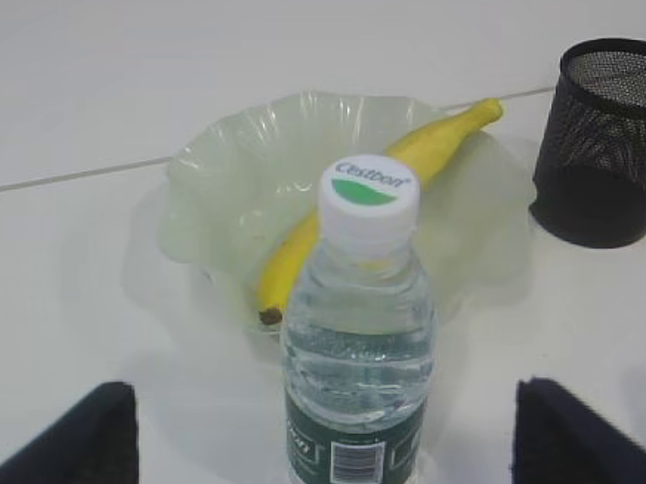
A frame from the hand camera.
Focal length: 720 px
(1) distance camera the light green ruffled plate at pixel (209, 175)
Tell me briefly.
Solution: Maybe 44.7cm.
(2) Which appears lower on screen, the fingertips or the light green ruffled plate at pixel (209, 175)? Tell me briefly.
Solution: In the image, the fingertips appear lower than the light green ruffled plate at pixel (209, 175).
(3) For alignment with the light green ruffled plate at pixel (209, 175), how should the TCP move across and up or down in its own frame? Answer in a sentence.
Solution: It's 6.8cm left and 5.1cm down.
